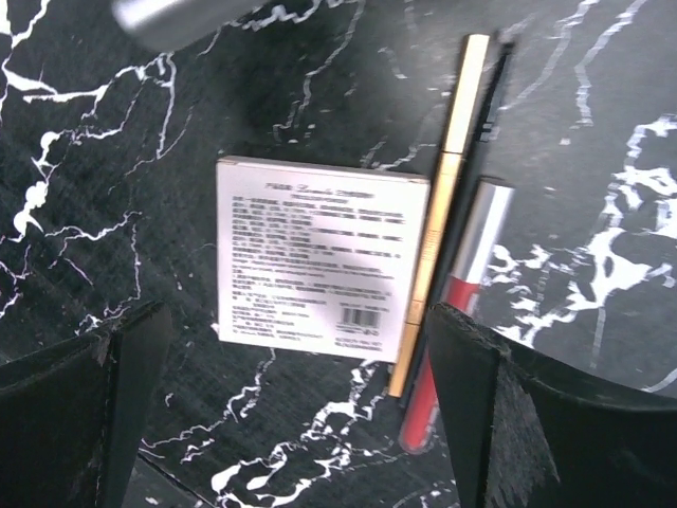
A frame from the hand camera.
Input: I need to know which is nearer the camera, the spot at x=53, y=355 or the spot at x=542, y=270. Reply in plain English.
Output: From the camera's viewpoint, the closer of the spot at x=53, y=355 and the spot at x=542, y=270 is the spot at x=53, y=355.
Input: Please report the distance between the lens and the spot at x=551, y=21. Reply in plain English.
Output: The spot at x=551, y=21 sits 158 millimetres from the camera.
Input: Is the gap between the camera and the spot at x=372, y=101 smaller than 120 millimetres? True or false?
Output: false
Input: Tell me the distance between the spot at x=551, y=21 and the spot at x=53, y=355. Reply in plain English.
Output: The spot at x=53, y=355 lies at a distance from the spot at x=551, y=21 of about 178 millimetres.
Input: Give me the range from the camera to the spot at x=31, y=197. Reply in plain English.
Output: In this image, the depth of the spot at x=31, y=197 is roughly 194 millimetres.
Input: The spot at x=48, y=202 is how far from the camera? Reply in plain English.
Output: The spot at x=48, y=202 has a depth from the camera of 195 millimetres.
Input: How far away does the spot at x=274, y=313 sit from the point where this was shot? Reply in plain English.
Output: The z-distance from the camera to the spot at x=274, y=313 is 193 millimetres.
